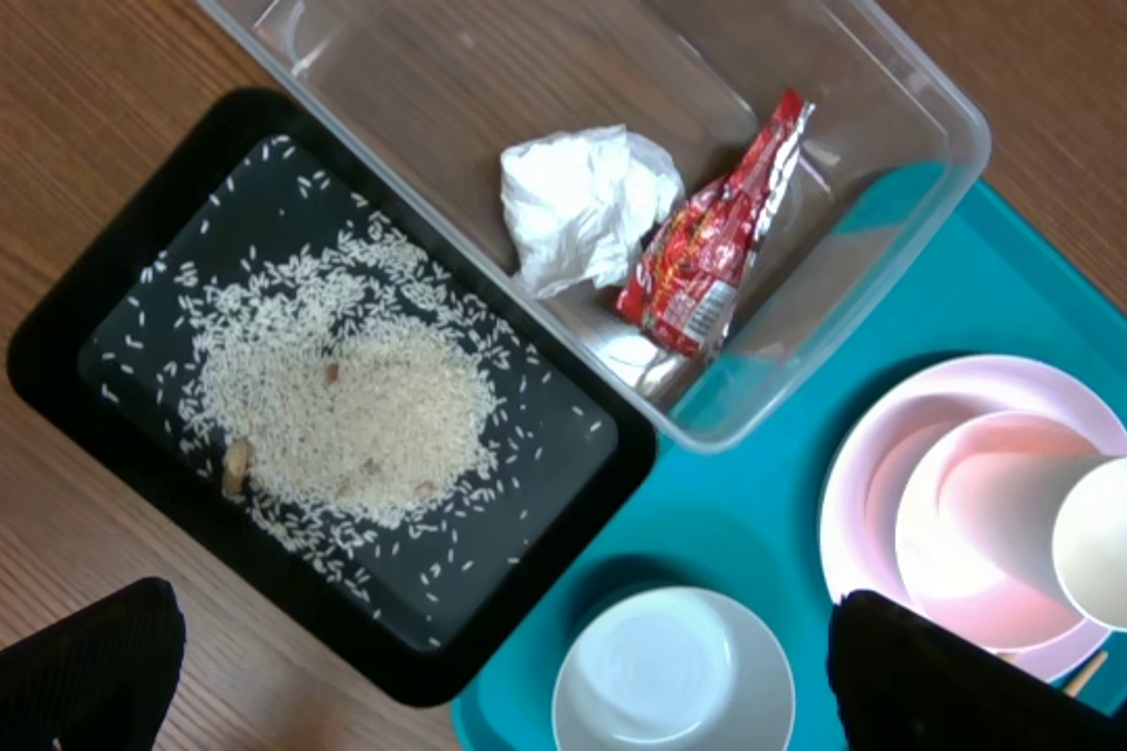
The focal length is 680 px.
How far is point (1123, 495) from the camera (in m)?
0.291
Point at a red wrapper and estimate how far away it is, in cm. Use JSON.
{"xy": [681, 293], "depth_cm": 34.5}
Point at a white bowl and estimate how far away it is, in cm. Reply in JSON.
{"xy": [677, 681], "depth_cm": 37.0}
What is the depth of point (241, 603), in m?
0.362
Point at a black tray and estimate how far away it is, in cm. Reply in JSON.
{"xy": [420, 668], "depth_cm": 35.9}
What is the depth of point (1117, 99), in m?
0.384
